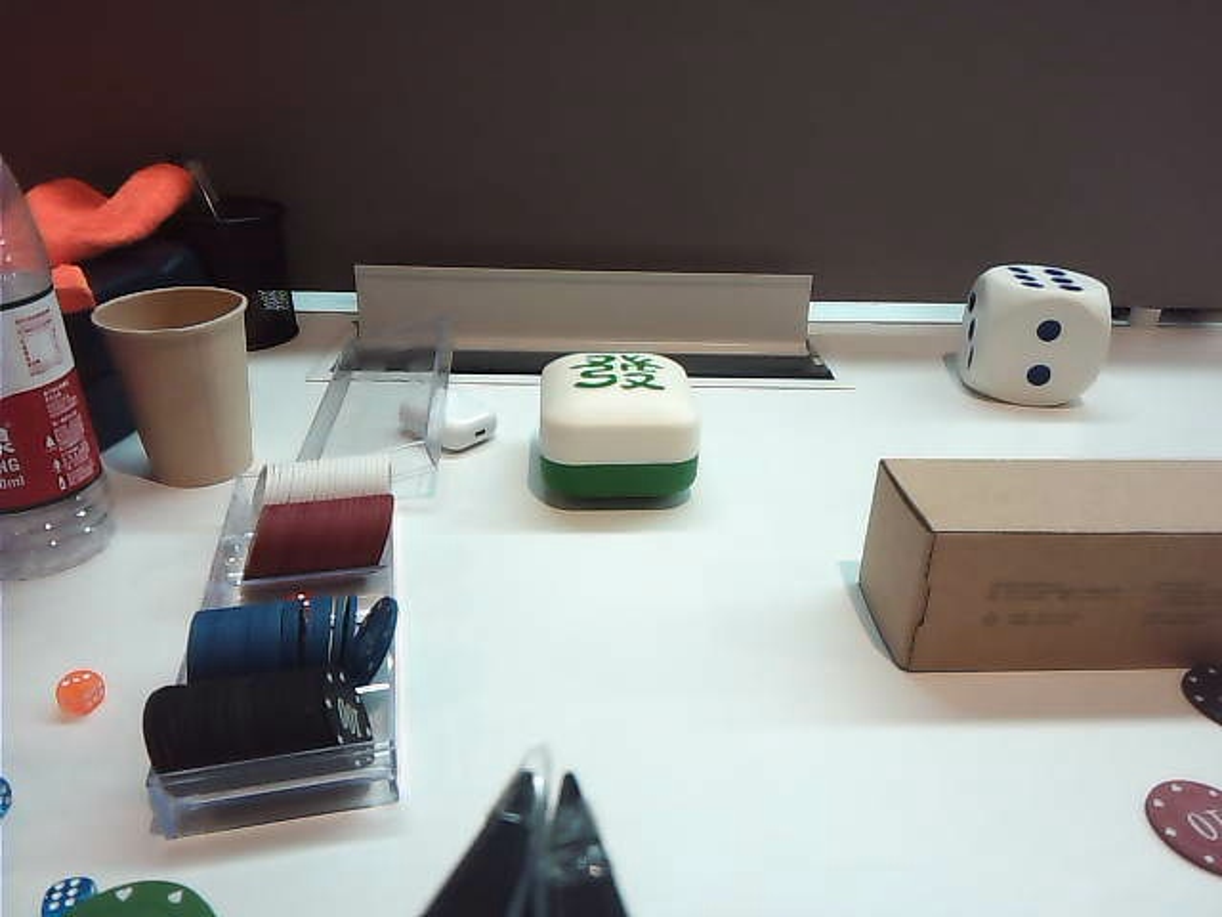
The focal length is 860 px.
Input: How far apart, point to point, are the bottle at column 39, row 419 and the box at column 1041, row 566? Tell me briefly.
Output: About 421 millimetres.
Input: From the camera's point of view, is the bottle or the red chip farther away? Answer in a sentence.
Output: The bottle is more distant.
Input: From the camera's point of view, is the box or the paper cup farther away? Tell me briefly.
Output: Probably the paper cup.
